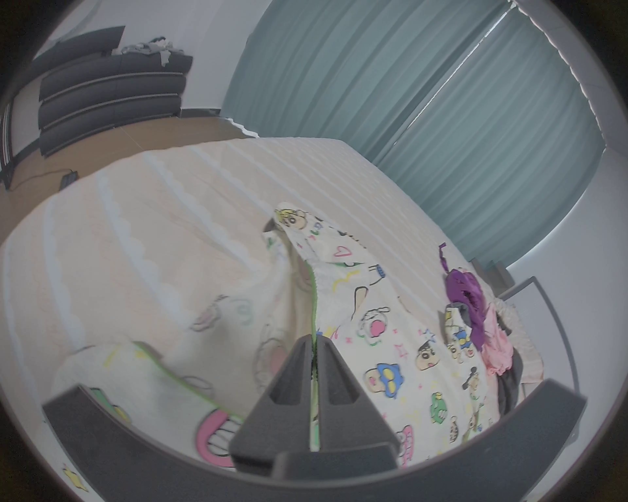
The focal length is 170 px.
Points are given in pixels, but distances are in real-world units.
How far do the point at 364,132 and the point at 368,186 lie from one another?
918mm

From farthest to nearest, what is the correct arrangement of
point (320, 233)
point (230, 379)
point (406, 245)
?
1. point (406, 245)
2. point (320, 233)
3. point (230, 379)

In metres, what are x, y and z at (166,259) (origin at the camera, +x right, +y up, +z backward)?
(-0.121, -0.007, -0.113)

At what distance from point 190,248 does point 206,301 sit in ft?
0.184

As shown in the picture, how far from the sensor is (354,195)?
0.410 m

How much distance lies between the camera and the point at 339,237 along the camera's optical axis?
0.695 feet

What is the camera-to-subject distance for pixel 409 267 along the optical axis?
0.330m

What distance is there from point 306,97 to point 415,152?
3.180ft

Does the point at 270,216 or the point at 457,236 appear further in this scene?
the point at 457,236

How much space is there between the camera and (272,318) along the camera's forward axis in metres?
0.130

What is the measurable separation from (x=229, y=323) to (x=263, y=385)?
50mm

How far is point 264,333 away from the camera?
0.119 meters

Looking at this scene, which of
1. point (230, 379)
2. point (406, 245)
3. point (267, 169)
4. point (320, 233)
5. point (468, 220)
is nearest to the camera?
point (230, 379)

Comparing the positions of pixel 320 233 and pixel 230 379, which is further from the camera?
pixel 320 233

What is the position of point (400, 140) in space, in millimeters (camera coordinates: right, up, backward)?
(635, 818, -1027)

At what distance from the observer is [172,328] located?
0.269 feet

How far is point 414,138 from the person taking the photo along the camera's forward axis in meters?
0.983

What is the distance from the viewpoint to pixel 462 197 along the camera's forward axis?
3.496 ft

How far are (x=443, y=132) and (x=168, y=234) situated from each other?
5.080ft

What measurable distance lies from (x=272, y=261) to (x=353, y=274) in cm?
8.8

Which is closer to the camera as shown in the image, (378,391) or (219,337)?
(219,337)

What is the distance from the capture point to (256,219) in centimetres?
19.4

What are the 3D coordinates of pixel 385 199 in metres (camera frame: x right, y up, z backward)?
(0.251, 0.184, -0.558)
